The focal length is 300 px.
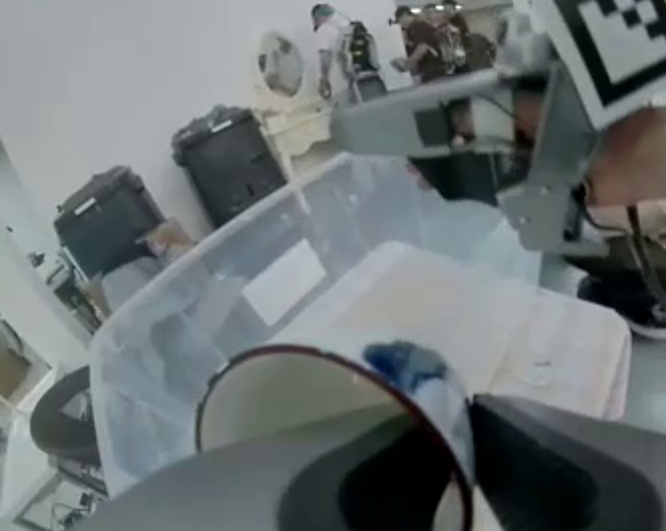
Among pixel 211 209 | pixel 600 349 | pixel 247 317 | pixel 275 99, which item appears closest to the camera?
pixel 600 349

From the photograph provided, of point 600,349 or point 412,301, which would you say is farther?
point 412,301

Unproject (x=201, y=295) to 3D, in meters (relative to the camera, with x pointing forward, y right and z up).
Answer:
(0.514, -0.214, -0.048)

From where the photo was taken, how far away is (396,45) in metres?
3.277

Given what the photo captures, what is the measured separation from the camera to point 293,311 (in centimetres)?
63.9

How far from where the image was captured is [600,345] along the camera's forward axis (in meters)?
0.374

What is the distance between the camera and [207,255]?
50.9cm

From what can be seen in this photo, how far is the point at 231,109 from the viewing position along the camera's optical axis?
189.4 cm

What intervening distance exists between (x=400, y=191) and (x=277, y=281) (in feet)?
1.120

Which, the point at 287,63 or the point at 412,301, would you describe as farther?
the point at 287,63

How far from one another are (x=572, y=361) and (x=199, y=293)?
2.067 ft

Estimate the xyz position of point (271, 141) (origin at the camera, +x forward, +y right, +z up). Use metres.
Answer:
(2.426, -0.525, 0.972)

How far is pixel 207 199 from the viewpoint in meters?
2.050

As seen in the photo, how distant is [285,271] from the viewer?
0.602 m

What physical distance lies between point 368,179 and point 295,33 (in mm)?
2876

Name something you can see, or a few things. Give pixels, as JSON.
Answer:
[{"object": "white cup", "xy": [283, 399]}]

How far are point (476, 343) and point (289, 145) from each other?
240.8 centimetres

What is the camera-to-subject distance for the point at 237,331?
0.572 metres
